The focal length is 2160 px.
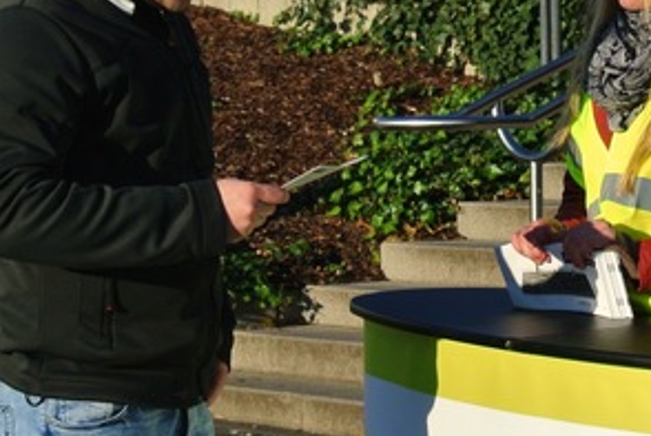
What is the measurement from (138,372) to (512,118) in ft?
16.3

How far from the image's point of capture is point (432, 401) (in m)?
3.92

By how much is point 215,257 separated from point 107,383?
11.0 inches

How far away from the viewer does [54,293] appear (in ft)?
11.6

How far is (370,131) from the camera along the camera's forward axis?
36.4 feet

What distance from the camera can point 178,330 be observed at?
3.61m

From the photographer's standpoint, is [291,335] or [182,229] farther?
[291,335]

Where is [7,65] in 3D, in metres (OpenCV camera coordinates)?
(-0.50, -0.24, 3.44)

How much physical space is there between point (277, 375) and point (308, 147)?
2.02 meters

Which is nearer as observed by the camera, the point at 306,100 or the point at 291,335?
the point at 291,335

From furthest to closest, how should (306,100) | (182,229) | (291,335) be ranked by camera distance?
(306,100), (291,335), (182,229)

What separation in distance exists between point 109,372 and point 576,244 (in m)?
0.99

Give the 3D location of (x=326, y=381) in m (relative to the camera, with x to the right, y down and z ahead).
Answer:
(0.01, 0.69, 9.12)

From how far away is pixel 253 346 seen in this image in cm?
942

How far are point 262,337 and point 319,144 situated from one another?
6.35 ft

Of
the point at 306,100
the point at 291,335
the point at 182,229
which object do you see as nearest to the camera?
the point at 182,229

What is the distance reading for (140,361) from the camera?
3.56 meters

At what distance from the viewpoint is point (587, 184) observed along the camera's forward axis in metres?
4.40

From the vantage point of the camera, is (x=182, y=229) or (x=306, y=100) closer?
(x=182, y=229)

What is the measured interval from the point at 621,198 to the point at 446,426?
2.07 feet

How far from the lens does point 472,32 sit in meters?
12.1

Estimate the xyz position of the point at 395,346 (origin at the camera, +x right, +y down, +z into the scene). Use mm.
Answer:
(131, 241, 4064)

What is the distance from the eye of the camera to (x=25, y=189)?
3400 mm
